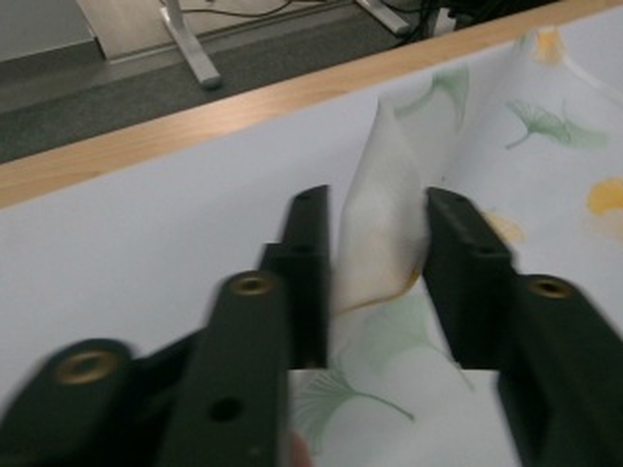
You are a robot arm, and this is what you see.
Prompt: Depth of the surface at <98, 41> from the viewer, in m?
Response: Approx. 1.553 meters

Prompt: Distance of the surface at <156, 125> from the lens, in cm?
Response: Approx. 32.4 centimeters

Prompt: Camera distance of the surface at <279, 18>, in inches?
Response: Approx. 68.2 inches

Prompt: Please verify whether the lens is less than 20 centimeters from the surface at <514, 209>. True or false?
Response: False

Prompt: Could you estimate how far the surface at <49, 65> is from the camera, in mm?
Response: Approx. 1526 millimeters

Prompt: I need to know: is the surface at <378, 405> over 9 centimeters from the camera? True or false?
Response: True

